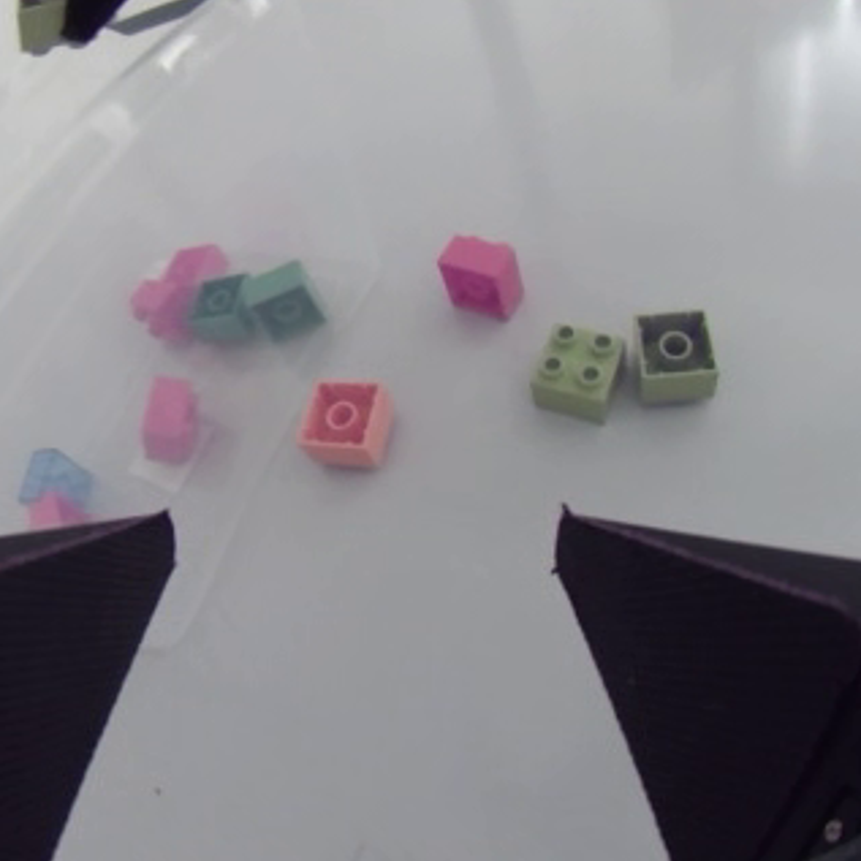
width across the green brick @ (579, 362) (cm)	3.2
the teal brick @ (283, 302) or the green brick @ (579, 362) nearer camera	green brick
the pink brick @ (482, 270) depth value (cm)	26.4
